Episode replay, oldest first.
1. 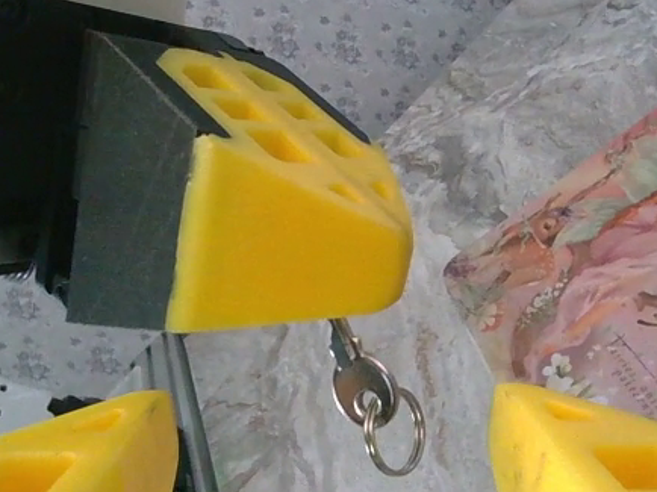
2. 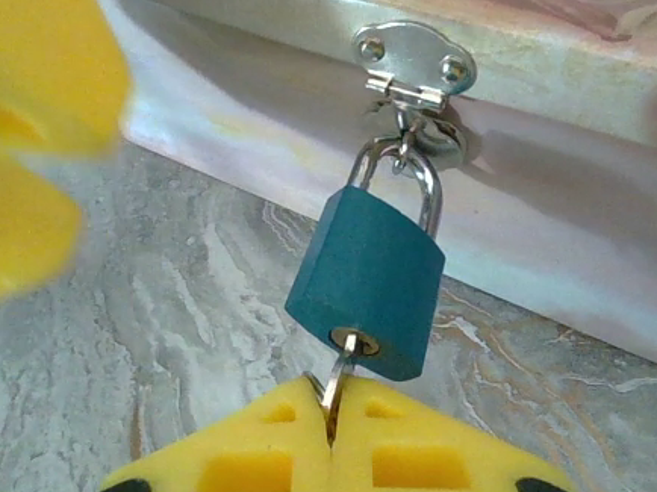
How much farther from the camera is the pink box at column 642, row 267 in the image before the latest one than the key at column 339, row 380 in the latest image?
17.9cm
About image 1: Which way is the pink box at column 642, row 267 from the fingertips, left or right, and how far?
14.4cm to the right
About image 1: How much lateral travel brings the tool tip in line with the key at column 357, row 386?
0.5cm to the right
